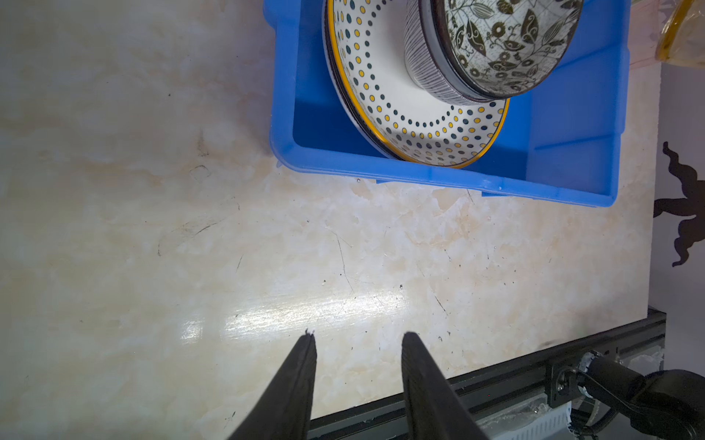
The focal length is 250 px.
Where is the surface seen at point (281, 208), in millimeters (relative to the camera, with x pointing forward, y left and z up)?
(233, 70, 2)

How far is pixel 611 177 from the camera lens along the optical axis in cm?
26.8

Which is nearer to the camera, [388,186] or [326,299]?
[326,299]

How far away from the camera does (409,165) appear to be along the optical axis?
169 mm

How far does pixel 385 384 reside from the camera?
28.3 cm

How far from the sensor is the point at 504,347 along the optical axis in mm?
357

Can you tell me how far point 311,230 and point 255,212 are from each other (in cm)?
5.4

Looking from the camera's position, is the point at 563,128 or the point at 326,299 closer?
the point at 326,299

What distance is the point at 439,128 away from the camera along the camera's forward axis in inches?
10.00

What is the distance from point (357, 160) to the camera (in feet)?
0.504

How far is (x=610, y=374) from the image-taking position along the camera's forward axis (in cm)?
37.9

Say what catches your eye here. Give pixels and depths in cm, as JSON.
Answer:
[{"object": "leafy bowl", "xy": [507, 41], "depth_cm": 21.0}, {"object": "dotted plate", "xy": [381, 106], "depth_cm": 22.3}]

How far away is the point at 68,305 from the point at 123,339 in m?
0.042

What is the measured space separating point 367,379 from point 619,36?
1.468ft

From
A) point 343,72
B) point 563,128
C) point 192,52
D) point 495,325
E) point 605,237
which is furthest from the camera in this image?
point 605,237

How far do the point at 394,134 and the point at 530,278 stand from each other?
1.033ft

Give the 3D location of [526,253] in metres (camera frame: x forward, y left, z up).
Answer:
(0.367, -0.255, -0.059)

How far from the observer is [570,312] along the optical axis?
41.5 cm
